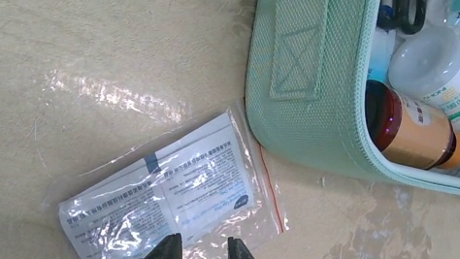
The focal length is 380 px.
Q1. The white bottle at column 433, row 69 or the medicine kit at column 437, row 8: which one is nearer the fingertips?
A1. the white bottle

